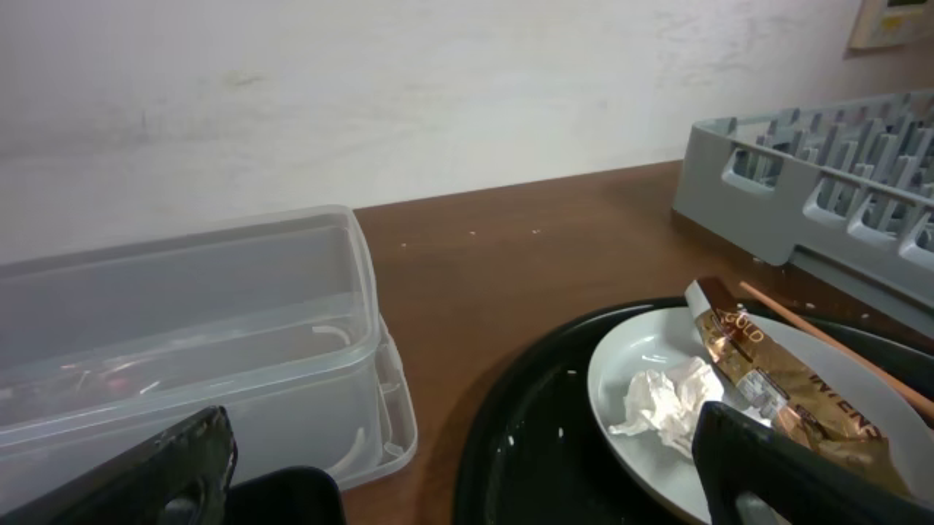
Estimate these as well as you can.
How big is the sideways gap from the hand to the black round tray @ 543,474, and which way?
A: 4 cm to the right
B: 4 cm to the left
A
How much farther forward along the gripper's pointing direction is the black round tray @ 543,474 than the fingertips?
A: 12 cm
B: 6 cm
A
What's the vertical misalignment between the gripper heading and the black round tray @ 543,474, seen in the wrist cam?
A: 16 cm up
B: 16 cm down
B
